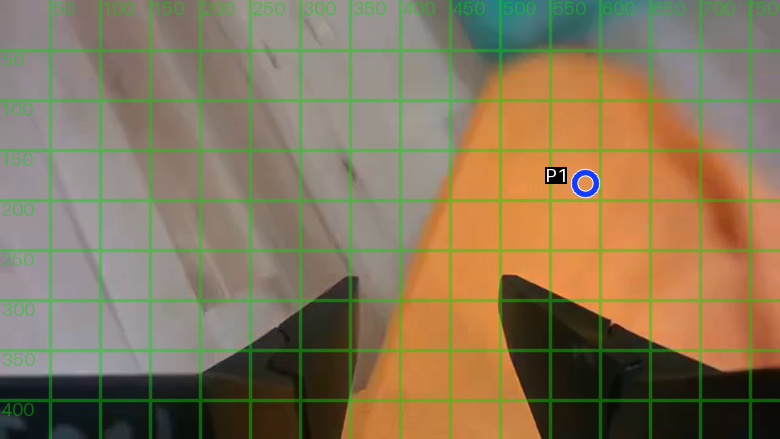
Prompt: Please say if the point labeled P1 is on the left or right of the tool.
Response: Aligning the TCP with the point labeled P1 requires a shift to the right.

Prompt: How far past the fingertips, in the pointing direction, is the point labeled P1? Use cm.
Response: Along where the gripper points, the separation between its tips and the point labeled P1 is 8.9 cm.

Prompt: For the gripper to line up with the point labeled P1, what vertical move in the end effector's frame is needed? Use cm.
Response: To bring the jaws onto the point labeled P1 vertically in the wrist view, the gripper should travel 0.6 cm up.

